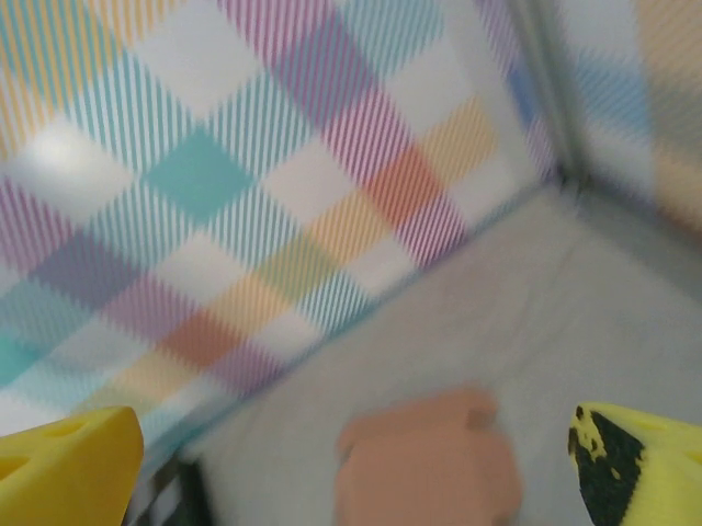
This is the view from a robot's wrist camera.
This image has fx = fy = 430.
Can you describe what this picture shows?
A blurry close view shows a salmon-coloured object on a grey surface between two yellow gripper fingers, with colourful checked and striped panels behind.
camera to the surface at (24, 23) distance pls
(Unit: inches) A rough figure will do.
~14 inches
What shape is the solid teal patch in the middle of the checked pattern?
It looks like a diamond, or a tilted square.
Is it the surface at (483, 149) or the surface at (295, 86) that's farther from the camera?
the surface at (483, 149)
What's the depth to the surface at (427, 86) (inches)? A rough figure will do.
~19 inches
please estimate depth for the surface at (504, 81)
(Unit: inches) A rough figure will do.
~20 inches
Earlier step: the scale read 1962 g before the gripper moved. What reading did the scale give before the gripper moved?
1962 g
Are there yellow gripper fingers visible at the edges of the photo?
Yes, a yellow finger can be seen on each side near the bottom.
